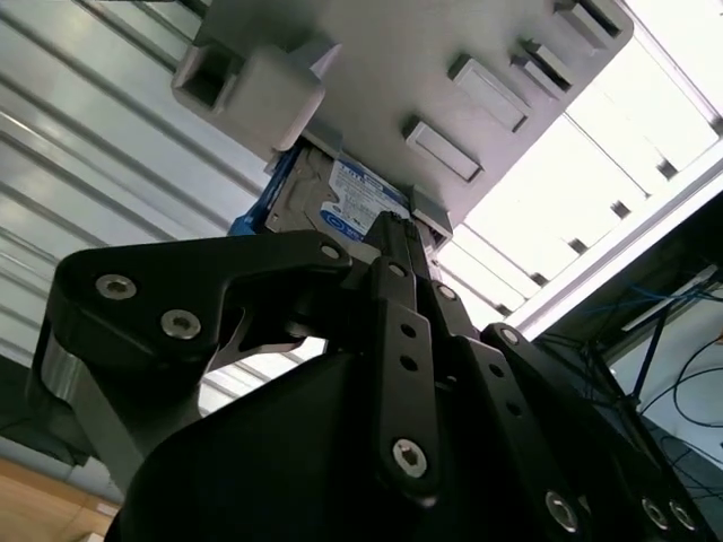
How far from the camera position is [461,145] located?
0.302 m

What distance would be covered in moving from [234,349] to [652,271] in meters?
1.392

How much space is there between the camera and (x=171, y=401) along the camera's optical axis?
0.246ft

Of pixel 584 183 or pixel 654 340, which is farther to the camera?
pixel 654 340

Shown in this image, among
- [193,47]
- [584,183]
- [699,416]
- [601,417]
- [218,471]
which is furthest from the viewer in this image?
[699,416]

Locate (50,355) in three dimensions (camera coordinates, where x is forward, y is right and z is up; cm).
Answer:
(7.7, -5.4, -1.5)

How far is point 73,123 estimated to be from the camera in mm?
311

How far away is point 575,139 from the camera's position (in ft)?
1.007

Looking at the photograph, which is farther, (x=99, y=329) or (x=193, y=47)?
(x=193, y=47)

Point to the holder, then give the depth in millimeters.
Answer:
(451, 67), 279 millimeters

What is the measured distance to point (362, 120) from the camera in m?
0.297

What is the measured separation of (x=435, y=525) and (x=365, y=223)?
0.597 feet

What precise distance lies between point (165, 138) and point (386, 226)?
0.751ft

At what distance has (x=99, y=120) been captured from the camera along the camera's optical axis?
0.309m

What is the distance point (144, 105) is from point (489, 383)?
0.307m

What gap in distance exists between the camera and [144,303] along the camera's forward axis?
0.076m

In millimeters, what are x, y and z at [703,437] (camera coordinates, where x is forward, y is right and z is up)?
(1423, 1102, -544)

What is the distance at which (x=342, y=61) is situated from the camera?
0.279 meters
